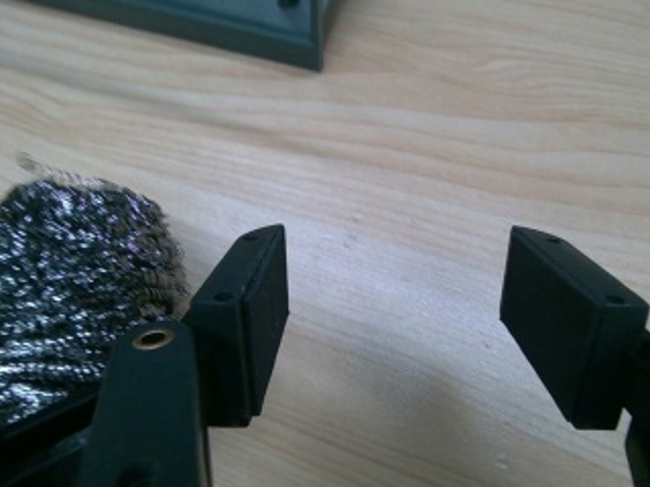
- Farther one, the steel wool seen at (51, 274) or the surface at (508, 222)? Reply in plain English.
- Of the pair the steel wool seen at (51, 274) and the surface at (508, 222), the one farther out is the surface at (508, 222).
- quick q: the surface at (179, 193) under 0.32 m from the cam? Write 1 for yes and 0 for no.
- 1
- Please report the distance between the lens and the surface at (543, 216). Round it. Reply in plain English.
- The distance between the camera and the surface at (543, 216) comes out to 0.15 m.
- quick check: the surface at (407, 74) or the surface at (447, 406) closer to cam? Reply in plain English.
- Of the surface at (407, 74) and the surface at (447, 406), nearest the camera position is the surface at (447, 406).
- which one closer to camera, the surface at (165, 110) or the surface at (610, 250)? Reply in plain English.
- Of the surface at (165, 110) and the surface at (610, 250), the one in front from the camera's view is the surface at (610, 250).
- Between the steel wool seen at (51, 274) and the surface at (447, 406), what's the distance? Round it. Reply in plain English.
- Measured in 3D, the distance from the steel wool seen at (51, 274) to the surface at (447, 406) is 0.10 m.
